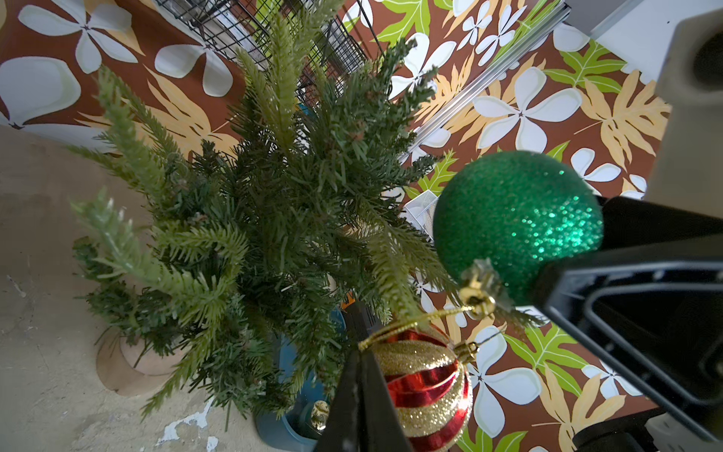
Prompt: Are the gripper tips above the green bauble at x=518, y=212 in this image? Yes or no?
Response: No.

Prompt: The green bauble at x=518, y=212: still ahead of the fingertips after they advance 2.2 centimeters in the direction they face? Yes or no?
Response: No.

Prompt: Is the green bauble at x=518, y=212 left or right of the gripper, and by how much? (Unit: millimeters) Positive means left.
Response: -50

